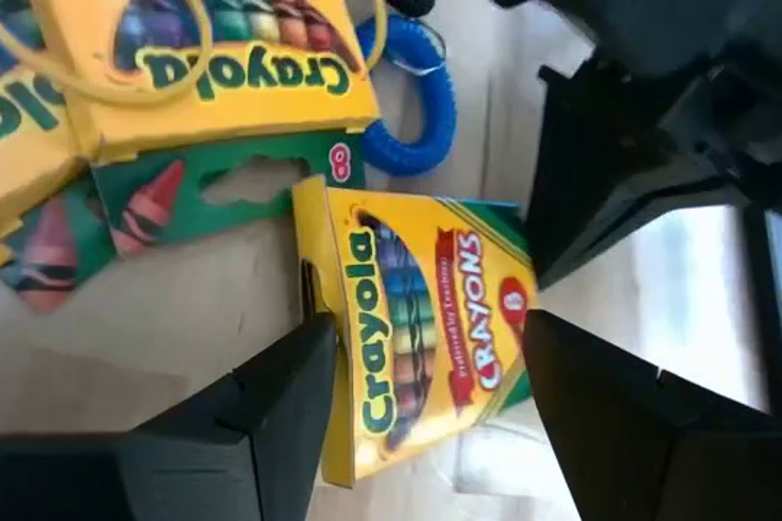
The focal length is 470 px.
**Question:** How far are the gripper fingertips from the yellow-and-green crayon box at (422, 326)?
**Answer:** Roughly 2cm.

